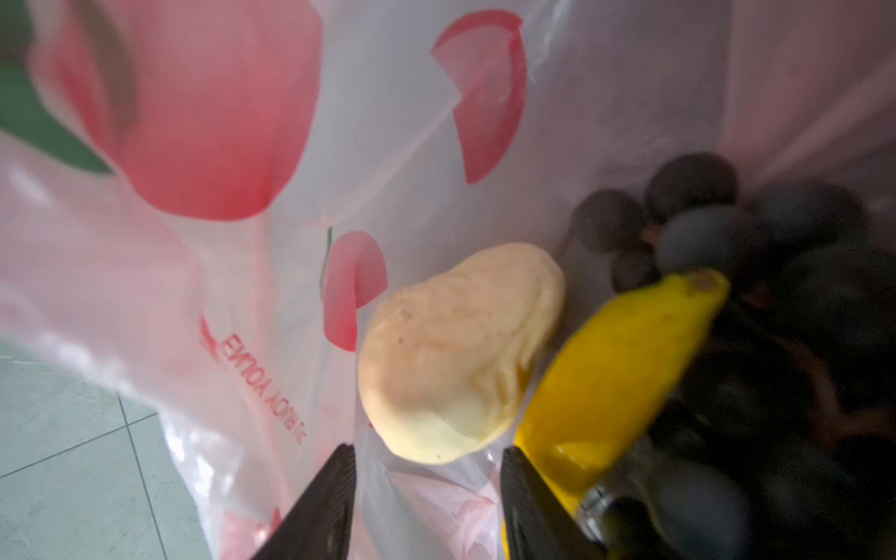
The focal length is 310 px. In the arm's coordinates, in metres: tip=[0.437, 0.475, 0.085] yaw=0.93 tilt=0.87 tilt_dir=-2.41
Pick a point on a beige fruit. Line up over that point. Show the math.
Beige fruit: pixel (456, 353)
Going straight down, the gripper lands at: (446, 443)
Gap right in the image ≈ -0.006 m, ignoring height (the point only appears right of the landing spot because of the viewpoint)
Gap up in the image ≈ 0.024 m
Image right, in the arm's axes = (cos(yaw), sin(yaw)) = (cos(0.93), sin(0.93)) = (0.598, 0.802)
Image up, in the arm's axes = (-sin(yaw), cos(yaw)) = (-0.802, 0.598)
Move = gap right × image right + gap up × image up = -0.006 × (0.598, 0.802) + 0.024 × (-0.802, 0.598) = (-0.023, 0.010) m
Goal = tip + move = (0.437, 0.475) + (-0.023, 0.010) = (0.414, 0.485) m
Distance to move = √((-0.023)² + 0.010²) = 0.025 m
Lined up before the move (within 0.02 m)? 0.025 ≥ 0.02, so no
